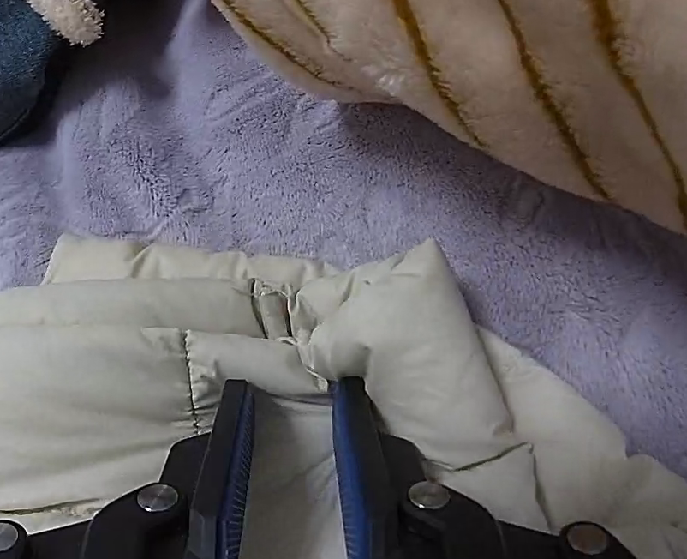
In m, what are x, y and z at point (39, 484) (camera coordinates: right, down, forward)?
(-0.071, 0.050, 0.104)

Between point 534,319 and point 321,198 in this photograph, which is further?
point 321,198

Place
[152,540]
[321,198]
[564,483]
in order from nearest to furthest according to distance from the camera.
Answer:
[152,540]
[564,483]
[321,198]

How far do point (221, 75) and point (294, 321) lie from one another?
0.293ft

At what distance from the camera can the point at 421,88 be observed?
0.082m

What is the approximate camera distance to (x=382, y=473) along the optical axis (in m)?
0.084

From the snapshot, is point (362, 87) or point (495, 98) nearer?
point (495, 98)

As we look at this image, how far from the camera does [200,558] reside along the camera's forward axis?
2.59 inches

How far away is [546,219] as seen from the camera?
4.51 inches

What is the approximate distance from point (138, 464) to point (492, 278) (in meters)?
0.089

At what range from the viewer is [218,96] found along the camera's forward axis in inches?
6.24

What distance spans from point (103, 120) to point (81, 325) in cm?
9.0

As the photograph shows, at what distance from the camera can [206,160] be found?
15.3 centimetres

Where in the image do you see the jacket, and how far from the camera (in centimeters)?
(8,366), 11.2 centimeters

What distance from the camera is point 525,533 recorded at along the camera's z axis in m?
0.074

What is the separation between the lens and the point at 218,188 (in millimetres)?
149

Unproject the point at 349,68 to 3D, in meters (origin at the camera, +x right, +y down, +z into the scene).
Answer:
(0.002, -0.040, 0.095)

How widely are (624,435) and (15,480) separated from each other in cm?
14.0
